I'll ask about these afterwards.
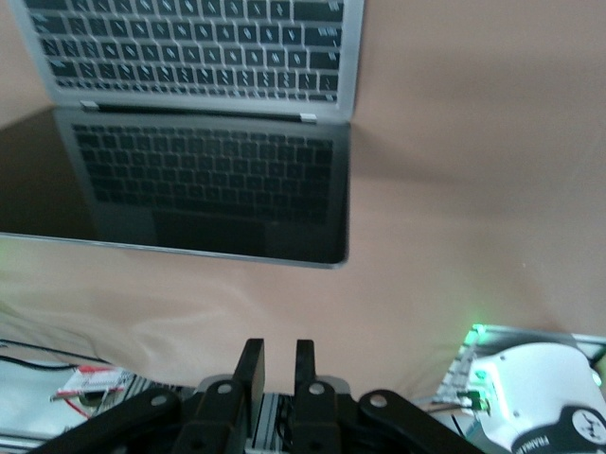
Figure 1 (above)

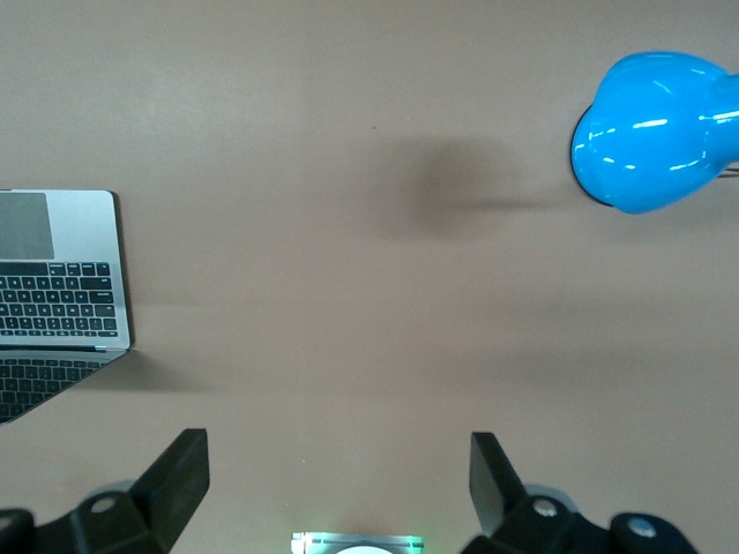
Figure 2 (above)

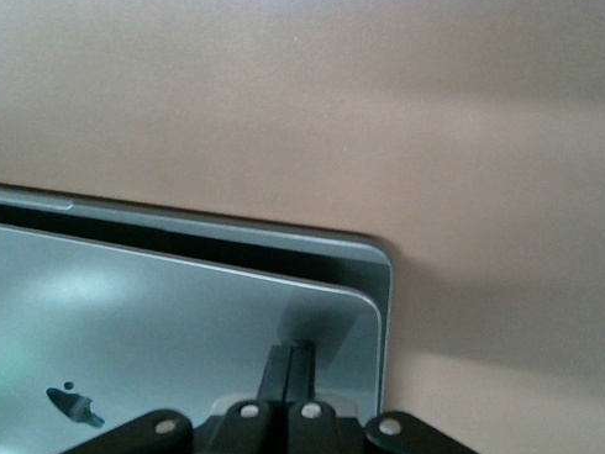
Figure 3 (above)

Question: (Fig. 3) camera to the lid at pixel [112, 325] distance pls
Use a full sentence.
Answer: The distance between the lens and the lid at pixel [112, 325] is 200 millimetres.

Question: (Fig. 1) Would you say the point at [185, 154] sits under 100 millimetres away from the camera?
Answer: No.

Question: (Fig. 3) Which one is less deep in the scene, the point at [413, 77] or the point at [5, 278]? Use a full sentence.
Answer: Of the two, the point at [413, 77] and the point at [5, 278], the one nearest the camera is the point at [413, 77].

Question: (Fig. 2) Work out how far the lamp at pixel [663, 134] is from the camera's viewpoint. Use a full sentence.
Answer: Along the camera's viewing axis, the lamp at pixel [663, 134] is 299 millimetres out.

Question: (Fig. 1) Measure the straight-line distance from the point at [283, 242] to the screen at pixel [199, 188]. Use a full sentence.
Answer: Going straight from the point at [283, 242] to the screen at pixel [199, 188] covers 84 millimetres.

